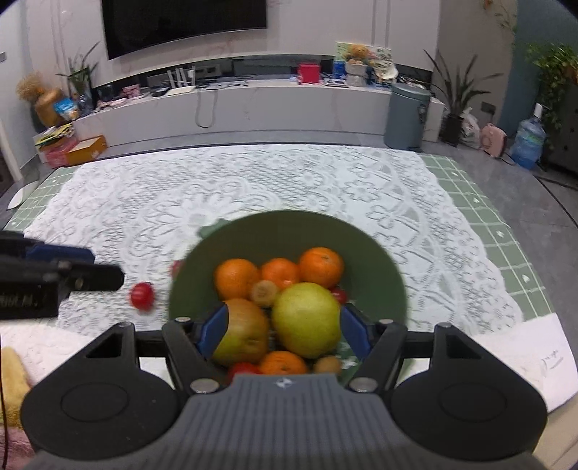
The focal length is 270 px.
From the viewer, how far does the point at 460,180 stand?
49.8 cm

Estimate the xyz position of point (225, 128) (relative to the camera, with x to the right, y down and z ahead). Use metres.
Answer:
(-0.400, -0.772, 1.675)

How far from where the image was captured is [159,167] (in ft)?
1.77

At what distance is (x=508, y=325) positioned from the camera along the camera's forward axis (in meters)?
0.25

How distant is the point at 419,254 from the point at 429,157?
356mm

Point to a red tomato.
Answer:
(340, 295)

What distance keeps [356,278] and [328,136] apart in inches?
61.70

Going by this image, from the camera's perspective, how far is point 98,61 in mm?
1407

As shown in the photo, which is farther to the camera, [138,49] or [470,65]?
[138,49]

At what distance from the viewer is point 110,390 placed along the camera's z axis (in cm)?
4.5

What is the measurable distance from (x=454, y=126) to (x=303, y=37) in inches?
48.74

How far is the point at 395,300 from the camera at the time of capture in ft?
0.71

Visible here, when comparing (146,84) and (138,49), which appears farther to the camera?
(146,84)

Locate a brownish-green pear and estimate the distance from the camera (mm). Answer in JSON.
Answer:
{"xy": [244, 333], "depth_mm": 204}

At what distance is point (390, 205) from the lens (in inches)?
16.70

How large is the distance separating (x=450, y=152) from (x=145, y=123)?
216.9 centimetres

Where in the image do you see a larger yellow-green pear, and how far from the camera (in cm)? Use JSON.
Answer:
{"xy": [307, 320], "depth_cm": 22.0}

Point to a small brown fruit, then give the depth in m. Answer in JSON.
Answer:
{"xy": [327, 364], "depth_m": 0.218}

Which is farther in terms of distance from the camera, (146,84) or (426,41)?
(146,84)

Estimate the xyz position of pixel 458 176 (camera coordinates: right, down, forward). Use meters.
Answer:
(0.397, -0.153, 0.513)

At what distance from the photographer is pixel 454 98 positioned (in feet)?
4.86
